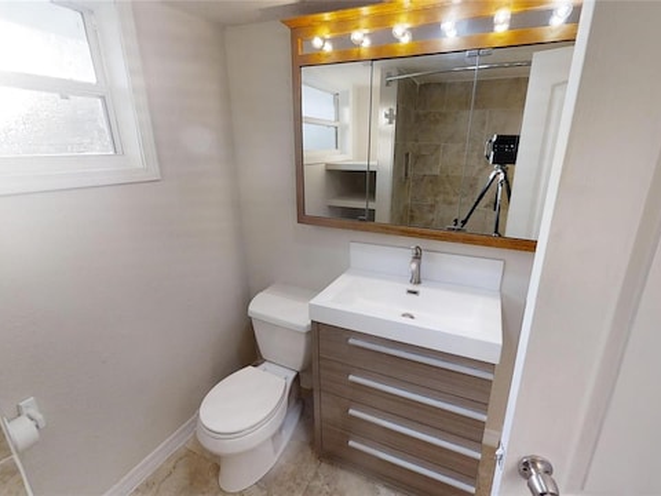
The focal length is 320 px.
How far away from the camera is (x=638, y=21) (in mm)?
326

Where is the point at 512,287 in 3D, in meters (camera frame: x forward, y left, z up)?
(1.35, -0.79, -0.17)

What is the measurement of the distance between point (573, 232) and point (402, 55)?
46.2 inches

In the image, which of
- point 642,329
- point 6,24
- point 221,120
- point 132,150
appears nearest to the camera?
point 642,329

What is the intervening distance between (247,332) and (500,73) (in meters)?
1.84

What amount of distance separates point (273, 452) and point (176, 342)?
71cm

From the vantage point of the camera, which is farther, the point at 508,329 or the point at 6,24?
the point at 508,329

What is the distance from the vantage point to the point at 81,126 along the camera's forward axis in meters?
1.26

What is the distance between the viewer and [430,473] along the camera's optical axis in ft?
4.08

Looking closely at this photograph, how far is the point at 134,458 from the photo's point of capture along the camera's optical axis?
4.80 ft

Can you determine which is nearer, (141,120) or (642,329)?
(642,329)

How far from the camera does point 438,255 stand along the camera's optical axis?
145 centimetres

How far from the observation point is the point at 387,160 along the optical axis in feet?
4.76

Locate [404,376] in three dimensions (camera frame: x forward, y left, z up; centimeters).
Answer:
(119, -28, -48)

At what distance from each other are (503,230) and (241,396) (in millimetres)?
1338

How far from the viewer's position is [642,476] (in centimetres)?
46

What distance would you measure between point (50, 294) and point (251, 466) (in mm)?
1081

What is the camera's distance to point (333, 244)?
66.6 inches

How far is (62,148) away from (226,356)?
1.25m

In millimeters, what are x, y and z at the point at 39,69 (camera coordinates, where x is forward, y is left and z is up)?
(1136, 993, 611)

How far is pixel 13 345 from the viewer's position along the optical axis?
1042 mm

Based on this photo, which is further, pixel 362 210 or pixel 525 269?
pixel 362 210

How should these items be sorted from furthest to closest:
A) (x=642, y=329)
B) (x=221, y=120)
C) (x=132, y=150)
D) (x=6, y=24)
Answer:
(x=221, y=120), (x=132, y=150), (x=6, y=24), (x=642, y=329)
